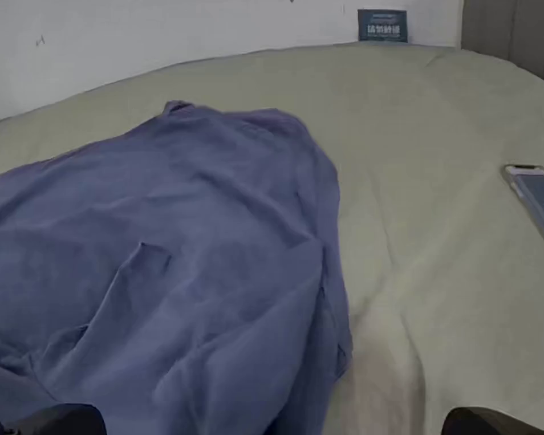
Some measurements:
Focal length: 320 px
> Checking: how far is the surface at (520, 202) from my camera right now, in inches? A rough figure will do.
around 11 inches
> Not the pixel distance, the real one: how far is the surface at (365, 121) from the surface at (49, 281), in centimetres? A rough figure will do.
around 44 centimetres
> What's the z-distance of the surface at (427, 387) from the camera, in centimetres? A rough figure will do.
around 17 centimetres
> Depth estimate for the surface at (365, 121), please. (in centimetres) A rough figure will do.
around 44 centimetres
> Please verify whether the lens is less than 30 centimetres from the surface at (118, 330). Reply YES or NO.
YES
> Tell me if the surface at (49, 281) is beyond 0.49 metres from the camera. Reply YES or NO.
NO
